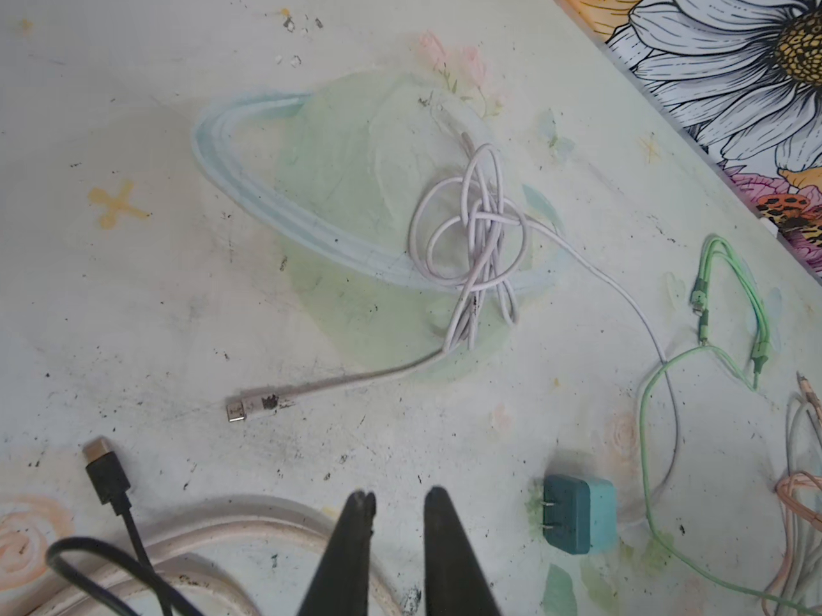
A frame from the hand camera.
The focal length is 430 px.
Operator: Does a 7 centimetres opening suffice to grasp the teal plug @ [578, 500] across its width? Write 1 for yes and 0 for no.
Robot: 1
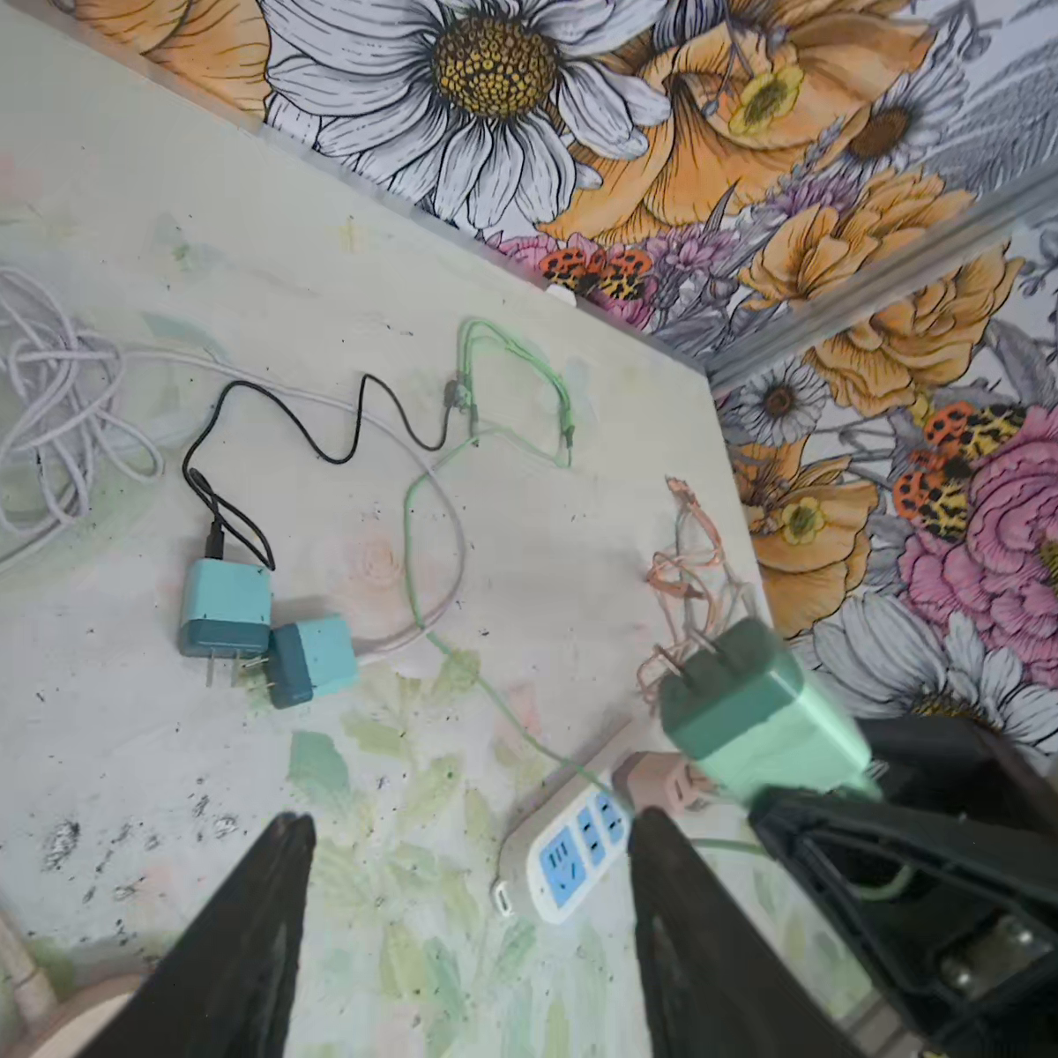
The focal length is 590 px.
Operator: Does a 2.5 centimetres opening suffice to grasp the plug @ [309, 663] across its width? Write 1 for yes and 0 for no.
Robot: 0
